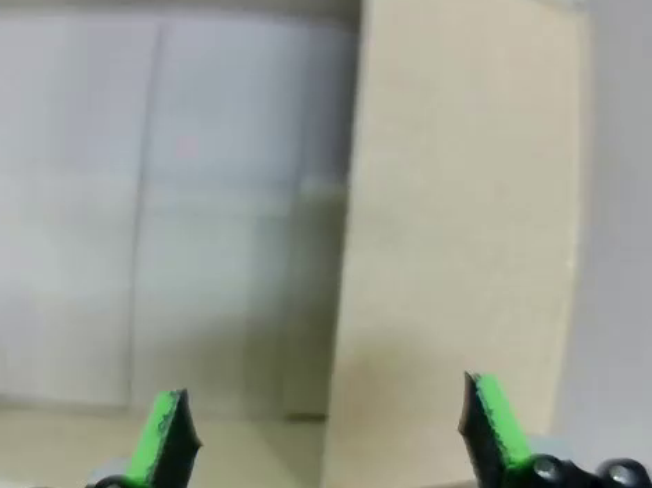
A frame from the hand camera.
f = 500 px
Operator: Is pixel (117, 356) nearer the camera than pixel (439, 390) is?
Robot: no
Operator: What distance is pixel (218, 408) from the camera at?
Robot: 29.7 cm
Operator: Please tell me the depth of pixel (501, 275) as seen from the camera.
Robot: 22.0 cm
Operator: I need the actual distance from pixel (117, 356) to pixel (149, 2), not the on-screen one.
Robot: 21.2 cm
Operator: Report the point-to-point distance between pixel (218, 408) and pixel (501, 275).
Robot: 18.7 cm
